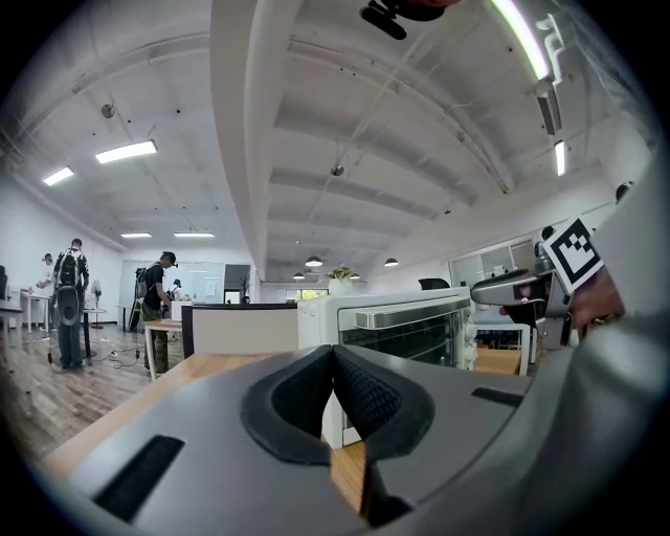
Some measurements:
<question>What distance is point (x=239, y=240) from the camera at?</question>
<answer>4834 mm</answer>
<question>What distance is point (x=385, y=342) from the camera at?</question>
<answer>253 mm</answer>
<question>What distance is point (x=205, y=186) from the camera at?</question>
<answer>2883 mm</answer>
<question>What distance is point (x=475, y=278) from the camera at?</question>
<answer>4318 mm</answer>
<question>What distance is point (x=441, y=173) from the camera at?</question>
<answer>2892 mm</answer>
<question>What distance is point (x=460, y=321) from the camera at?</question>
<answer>313 mm</answer>
